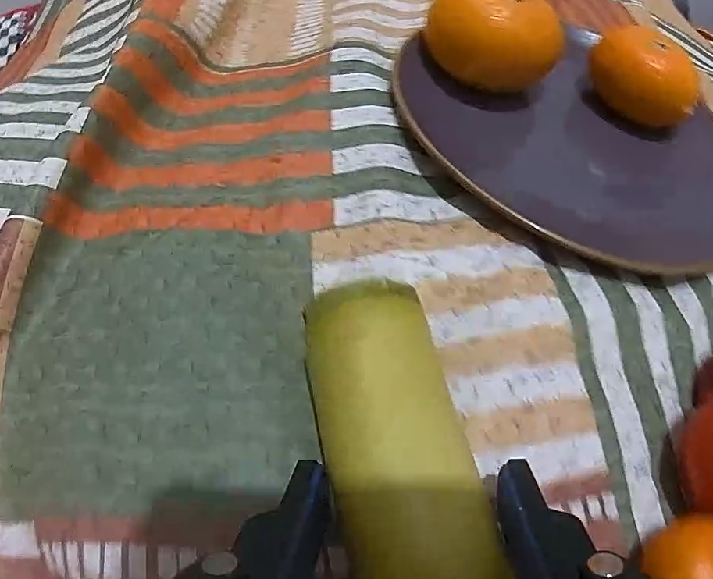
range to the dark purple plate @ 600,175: 19.2 centimeters
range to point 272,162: 18.6 centimeters
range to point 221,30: 22.9 centimeters
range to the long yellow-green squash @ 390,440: 11.1 centimeters
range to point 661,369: 14.1 centimeters
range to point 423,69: 20.9 centimeters
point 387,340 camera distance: 11.9 centimeters
